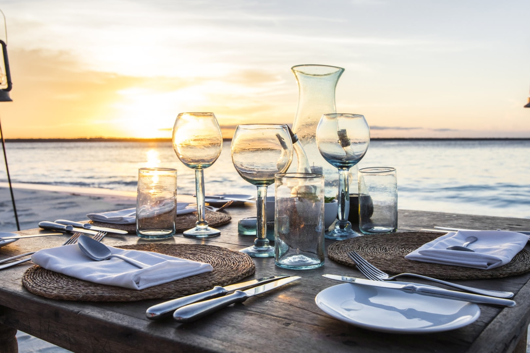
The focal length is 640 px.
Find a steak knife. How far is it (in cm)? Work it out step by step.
Position in the image: (427, 290)
Opposite edges: (322, 275), (514, 303)
Size in pixels = √((514 - 322)² + (303 - 275)²) = 194 px
Actual size ≈ 22.2 cm
Depth = focal length · actual size / size in pixels = 640 · 22.2 / 194 = 73.2 cm
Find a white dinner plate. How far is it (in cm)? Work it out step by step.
Position in the image: (394, 310)
Opposite edges: (315, 300), (477, 317)
Size in pixels = √((477 - 315)² + (317 - 300)²) = 163 px
Actual size ≈ 18.0 cm
Depth = focal length · actual size / size in pixels = 640 · 18.0 / 163 = 70.7 cm
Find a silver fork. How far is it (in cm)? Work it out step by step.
Position in the image: (384, 276)
Opposite edges: (349, 257), (513, 295)
Size in pixels = √((513 - 349)² + (295 - 257)²) = 168 px
Actual size ≈ 22.6 cm
Depth = focal length · actual size / size in pixels = 640 · 22.6 / 168 = 86.1 cm
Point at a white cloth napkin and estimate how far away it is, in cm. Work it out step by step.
Position in the image: (118, 266)
Opposite edges: (31, 260), (209, 271)
Size in pixels = √((209 - 31)² + (271 - 260)²) = 178 px
Actual size ≈ 23.9 cm
Depth = focal length · actual size / size in pixels = 640 · 23.9 / 178 = 85.9 cm
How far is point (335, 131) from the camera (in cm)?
113.2
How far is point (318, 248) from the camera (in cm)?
91.3
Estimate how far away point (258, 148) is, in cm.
99.1
